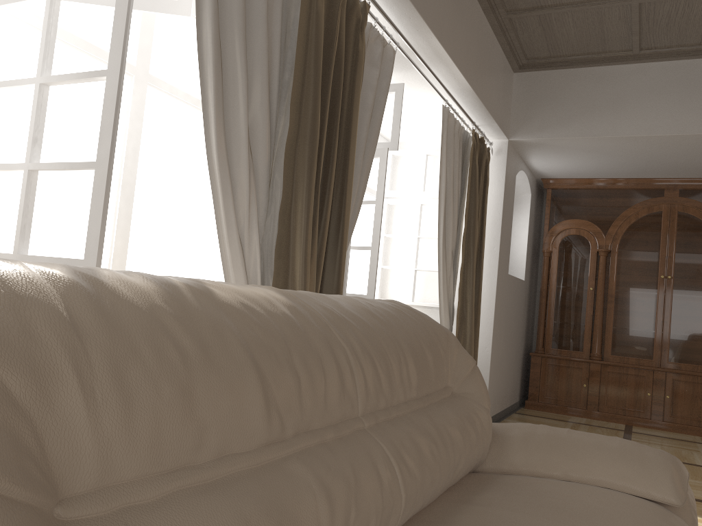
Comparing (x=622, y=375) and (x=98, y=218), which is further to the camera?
(x=622, y=375)

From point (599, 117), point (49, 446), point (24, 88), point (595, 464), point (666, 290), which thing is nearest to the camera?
point (49, 446)

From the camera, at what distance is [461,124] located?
15.1 feet

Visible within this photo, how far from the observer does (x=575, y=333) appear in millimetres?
5894

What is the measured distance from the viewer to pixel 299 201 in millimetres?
2182

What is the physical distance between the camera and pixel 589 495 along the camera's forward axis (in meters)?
1.44

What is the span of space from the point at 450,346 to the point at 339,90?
1.23m

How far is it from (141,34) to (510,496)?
2403mm

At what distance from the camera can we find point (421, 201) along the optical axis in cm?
506

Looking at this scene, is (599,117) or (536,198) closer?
(599,117)

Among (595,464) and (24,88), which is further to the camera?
(24,88)

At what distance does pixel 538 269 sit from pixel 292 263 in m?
4.98

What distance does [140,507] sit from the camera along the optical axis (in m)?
0.63

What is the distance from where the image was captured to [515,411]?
5704mm

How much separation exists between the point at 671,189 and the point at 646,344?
1.46 metres

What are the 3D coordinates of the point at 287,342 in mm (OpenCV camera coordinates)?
(-103, 130, 987)

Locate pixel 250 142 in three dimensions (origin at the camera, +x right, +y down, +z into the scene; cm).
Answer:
(-35, -42, 211)

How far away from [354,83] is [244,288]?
1676 mm

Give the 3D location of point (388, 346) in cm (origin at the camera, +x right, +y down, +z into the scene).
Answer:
(8, 19, 134)

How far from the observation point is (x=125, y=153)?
2.65m

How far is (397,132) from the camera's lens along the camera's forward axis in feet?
12.0

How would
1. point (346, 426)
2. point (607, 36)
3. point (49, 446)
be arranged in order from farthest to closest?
point (607, 36) → point (346, 426) → point (49, 446)

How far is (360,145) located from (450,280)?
172 cm
